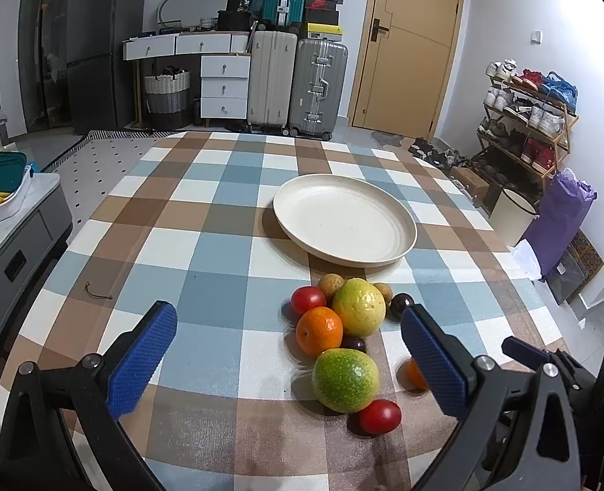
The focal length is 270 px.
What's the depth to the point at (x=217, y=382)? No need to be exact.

About 19 centimetres from the camera.

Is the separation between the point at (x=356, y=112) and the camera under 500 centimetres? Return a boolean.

true

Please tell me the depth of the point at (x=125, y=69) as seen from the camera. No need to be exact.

Roughly 141 centimetres from the viewpoint.

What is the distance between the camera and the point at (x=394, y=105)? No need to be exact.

The camera is 222 centimetres from the point at (x=394, y=105).

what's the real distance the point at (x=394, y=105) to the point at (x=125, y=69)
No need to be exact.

About 240 centimetres apart.

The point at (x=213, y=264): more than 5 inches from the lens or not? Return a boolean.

true

